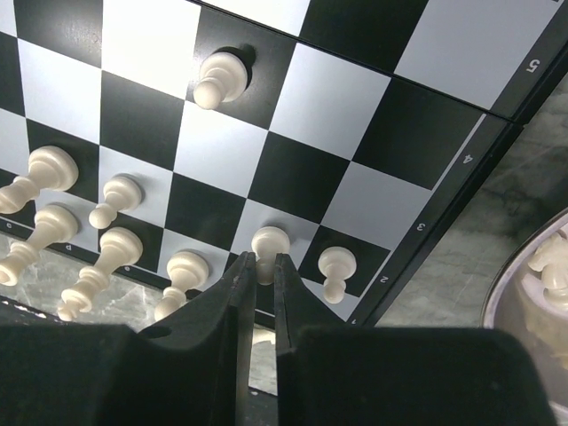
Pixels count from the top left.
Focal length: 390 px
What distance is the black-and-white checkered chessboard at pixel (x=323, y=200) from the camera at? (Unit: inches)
around 5.9 in
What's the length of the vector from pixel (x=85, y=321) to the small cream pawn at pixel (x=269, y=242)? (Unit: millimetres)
around 178 mm
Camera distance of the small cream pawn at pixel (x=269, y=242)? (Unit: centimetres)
around 15.9 cm
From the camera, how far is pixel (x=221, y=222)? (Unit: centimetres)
around 16.6 cm
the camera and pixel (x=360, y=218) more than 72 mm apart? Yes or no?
yes
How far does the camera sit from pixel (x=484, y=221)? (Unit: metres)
around 0.164 m
